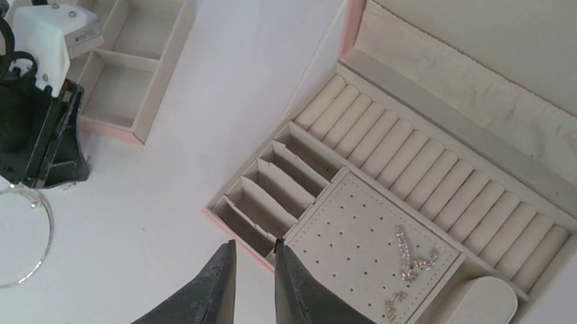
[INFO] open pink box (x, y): (462,156)
